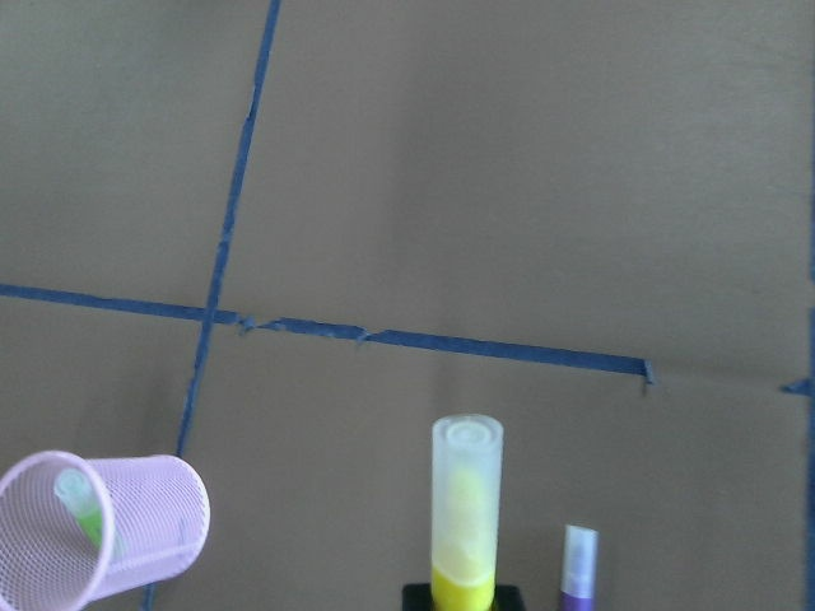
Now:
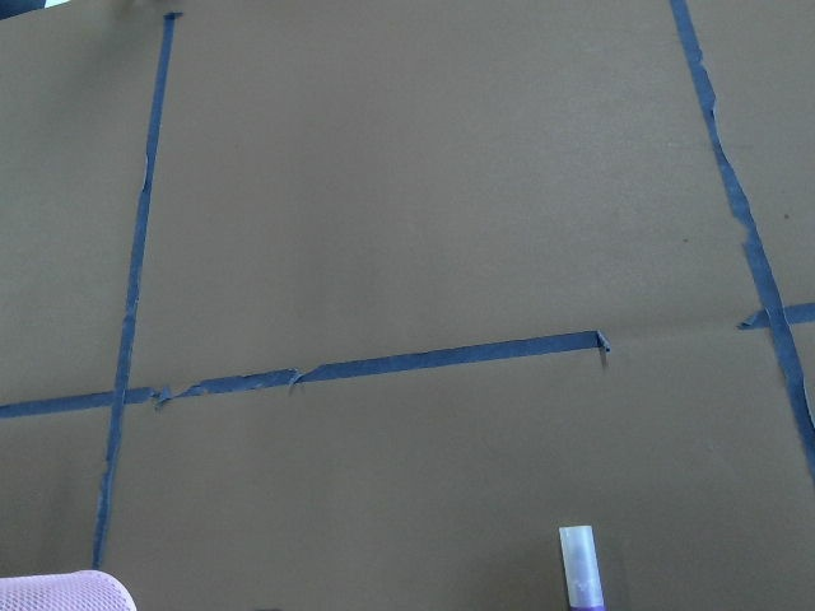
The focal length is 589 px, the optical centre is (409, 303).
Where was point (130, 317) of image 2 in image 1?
[225, 243]
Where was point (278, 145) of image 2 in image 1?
[381, 100]
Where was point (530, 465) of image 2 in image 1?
[554, 464]
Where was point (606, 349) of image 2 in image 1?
[649, 380]
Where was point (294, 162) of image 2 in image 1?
[394, 121]
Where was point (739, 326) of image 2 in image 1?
[781, 388]
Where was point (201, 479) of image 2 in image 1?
[271, 404]
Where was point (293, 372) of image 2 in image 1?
[361, 330]
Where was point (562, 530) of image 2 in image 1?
[570, 528]
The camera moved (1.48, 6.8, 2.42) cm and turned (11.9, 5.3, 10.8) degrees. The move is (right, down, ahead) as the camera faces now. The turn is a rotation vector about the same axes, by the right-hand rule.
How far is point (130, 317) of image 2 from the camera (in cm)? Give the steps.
Same point in image 1: (225, 243)
Lens distortion: small
Without the rotation = (225, 243) rotated by (-11.9, -5.3, -10.8) degrees = (165, 408)
Disparity in y = 408 − 317 = 91 px
Pixels from centre = 408 − 303 = 105 px
Depth = (focal length × move down − pixels from centre × move ahead) / disparity = (589 × 6.8 − 105 × 2.42) / 91 = (4005.2 − 254.1) / 91 = 3751.1 / 91 = 41.2 cm
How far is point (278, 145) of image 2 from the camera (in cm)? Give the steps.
Same point in image 1: (381, 100)
Lens distortion: small
Without the rotation = (381, 100) rotated by (-11.9, -5.3, -10.8) degrees = (304, 241)
Disparity in y = 241 − 145 = 96 px
Pixels from centre = 241 − 303 = -62 px
Depth = (focal length × move down − pixels from centre × move ahead) / disparity = (589 × 6.8 − (-62) × 2.42) / 96 = (4005.2 − (-150.04)) / 96 = 4155.24 / 96 = 43.3 cm
